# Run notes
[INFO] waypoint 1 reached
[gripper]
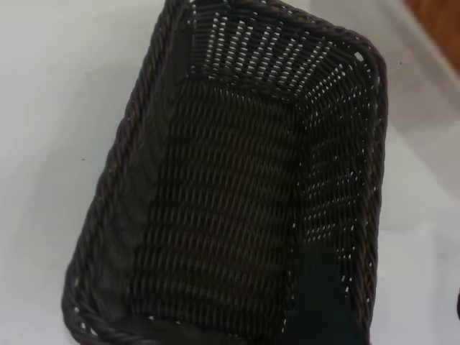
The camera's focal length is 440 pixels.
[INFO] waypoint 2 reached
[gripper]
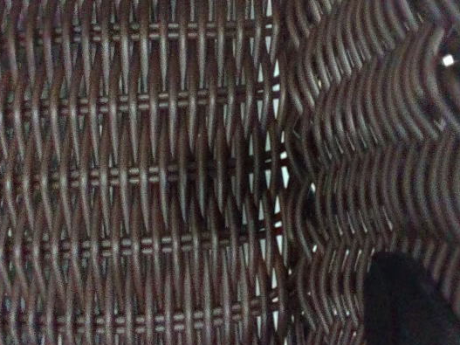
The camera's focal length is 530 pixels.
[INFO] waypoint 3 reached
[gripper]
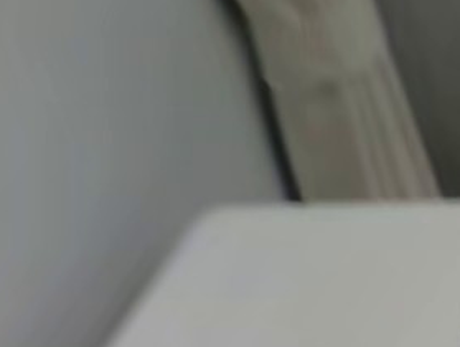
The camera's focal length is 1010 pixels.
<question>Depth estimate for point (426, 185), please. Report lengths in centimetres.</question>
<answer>158.1 cm</answer>
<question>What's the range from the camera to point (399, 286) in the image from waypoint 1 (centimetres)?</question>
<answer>43.3 cm</answer>
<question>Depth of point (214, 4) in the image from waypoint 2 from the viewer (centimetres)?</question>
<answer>20.3 cm</answer>
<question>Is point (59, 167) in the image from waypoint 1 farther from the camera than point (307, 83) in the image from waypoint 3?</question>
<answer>no</answer>
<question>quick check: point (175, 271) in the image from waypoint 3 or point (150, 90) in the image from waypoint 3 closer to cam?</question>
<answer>point (175, 271) in the image from waypoint 3</answer>
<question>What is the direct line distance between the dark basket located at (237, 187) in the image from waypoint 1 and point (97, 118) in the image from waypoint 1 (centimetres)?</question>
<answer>14.9 cm</answer>
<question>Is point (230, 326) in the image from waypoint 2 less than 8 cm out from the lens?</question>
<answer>no</answer>
